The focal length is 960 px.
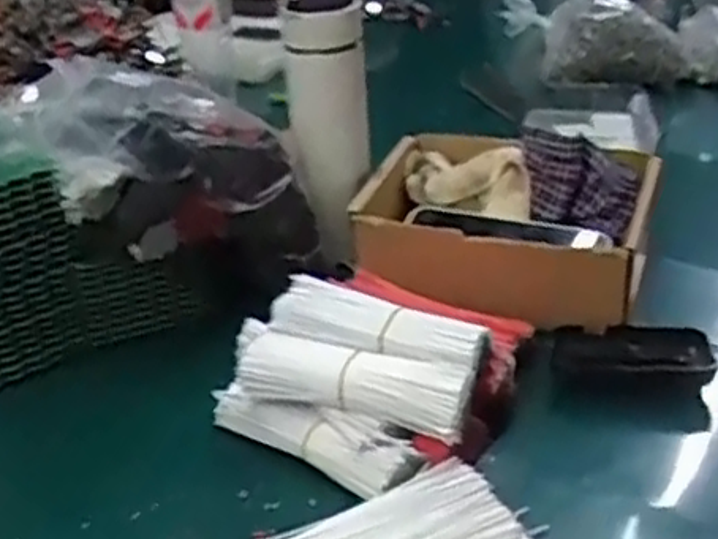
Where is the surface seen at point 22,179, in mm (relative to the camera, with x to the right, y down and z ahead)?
(-246, -66, 692)

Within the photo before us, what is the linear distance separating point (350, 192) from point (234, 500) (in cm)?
32.4

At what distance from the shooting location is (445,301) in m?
0.760

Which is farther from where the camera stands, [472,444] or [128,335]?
[128,335]

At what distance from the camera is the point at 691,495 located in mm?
573

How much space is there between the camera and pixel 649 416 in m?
0.667

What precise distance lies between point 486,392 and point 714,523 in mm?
155

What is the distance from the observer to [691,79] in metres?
1.265

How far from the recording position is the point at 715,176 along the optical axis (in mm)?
1141

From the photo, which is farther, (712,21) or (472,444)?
(712,21)

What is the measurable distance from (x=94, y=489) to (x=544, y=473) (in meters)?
0.287

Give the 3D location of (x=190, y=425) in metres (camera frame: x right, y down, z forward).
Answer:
(-0.119, 0.110, 0.672)

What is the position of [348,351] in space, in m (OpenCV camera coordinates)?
(-0.007, 0.054, 0.626)

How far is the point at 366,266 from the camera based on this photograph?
0.774 m

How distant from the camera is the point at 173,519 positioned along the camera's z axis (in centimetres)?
58.7

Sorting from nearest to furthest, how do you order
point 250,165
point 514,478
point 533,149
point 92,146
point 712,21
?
point 514,478 → point 92,146 → point 250,165 → point 533,149 → point 712,21

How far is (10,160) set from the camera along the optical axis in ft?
2.324

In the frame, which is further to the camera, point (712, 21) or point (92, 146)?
point (712, 21)

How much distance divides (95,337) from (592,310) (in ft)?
1.264

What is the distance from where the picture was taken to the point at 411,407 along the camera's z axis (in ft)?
1.920

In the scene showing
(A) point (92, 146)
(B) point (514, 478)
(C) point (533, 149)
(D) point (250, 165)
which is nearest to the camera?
(B) point (514, 478)

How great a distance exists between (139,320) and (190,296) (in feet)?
0.147

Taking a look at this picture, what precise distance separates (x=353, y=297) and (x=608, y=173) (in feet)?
0.853
